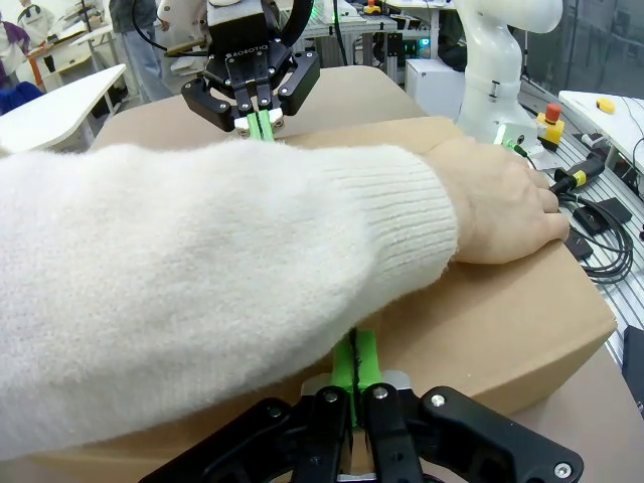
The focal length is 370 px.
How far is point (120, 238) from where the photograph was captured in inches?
3.31

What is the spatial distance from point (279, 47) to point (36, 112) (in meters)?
1.115

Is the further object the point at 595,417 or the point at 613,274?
the point at 613,274

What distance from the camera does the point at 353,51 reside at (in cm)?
199.1

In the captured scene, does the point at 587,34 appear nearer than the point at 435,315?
No

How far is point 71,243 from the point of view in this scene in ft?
0.259

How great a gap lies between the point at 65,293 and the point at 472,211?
16.2 centimetres

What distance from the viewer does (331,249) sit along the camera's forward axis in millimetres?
106

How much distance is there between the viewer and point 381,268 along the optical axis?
0.381 feet

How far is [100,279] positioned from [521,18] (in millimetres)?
655

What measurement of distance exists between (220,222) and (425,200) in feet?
0.242

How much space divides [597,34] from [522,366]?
3570 millimetres

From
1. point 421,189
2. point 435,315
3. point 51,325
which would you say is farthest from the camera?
point 435,315

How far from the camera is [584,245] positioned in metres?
0.501

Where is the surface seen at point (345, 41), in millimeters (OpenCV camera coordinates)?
(151, -1173, 1878)

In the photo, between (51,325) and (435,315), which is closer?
(51,325)

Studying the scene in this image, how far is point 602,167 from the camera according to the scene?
2.027 ft

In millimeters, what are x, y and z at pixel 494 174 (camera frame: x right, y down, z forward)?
(99, -40, 188)

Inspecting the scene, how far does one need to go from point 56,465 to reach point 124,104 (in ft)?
12.764

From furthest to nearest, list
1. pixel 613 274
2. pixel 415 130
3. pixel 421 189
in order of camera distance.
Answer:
pixel 613 274
pixel 415 130
pixel 421 189

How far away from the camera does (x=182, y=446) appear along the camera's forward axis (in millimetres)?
136

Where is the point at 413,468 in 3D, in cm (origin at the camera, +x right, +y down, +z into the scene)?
(2.0, 4.8, 6.6)

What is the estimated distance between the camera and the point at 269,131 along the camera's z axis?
0.269 meters
